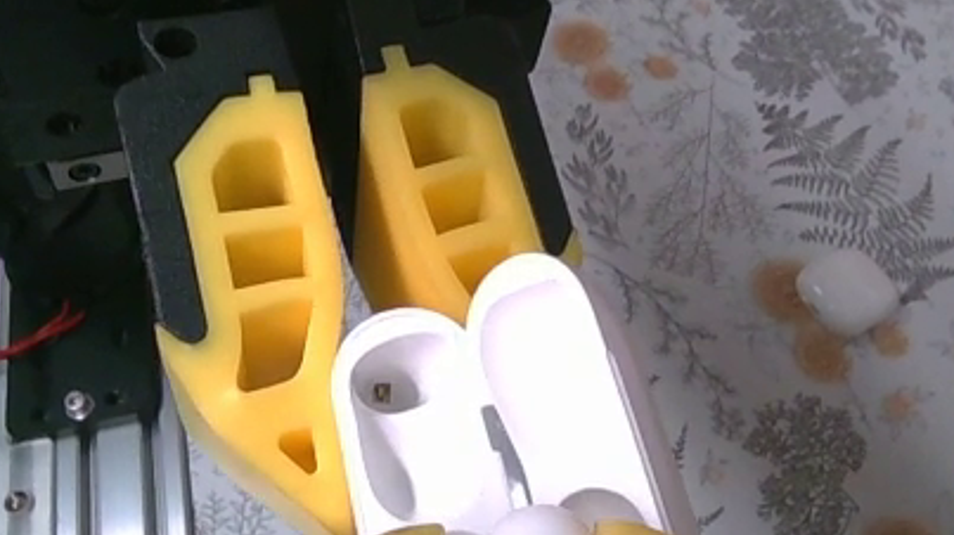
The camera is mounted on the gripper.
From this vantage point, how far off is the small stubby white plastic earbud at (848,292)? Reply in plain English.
The distance between the lens and the small stubby white plastic earbud at (848,292) is 48.0 centimeters.
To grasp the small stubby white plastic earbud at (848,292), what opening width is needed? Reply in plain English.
Measured across, the small stubby white plastic earbud at (848,292) comes to 4.3 centimeters.
